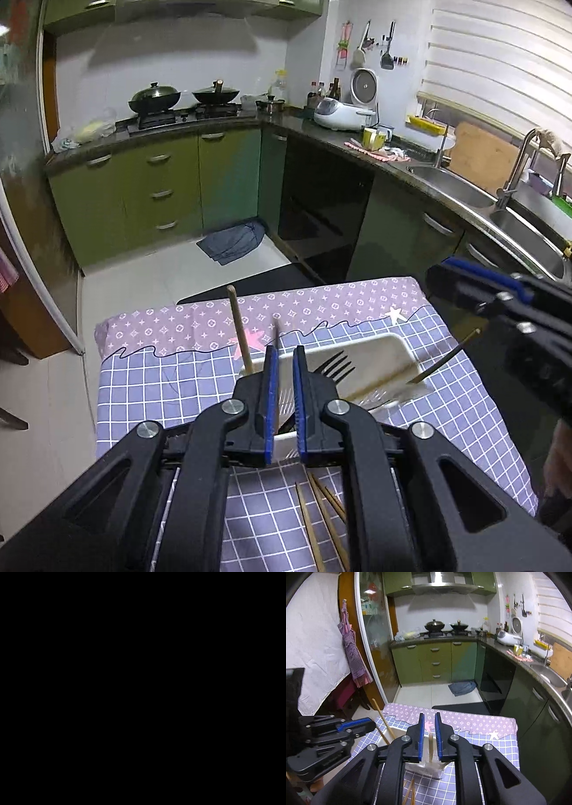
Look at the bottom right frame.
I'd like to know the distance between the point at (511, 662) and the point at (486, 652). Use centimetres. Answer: 51 centimetres
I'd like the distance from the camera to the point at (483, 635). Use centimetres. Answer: 148 centimetres
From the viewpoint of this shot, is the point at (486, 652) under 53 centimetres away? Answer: No
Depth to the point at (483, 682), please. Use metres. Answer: 1.43 metres
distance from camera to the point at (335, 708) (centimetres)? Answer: 99 centimetres
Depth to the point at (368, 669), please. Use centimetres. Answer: 111 centimetres
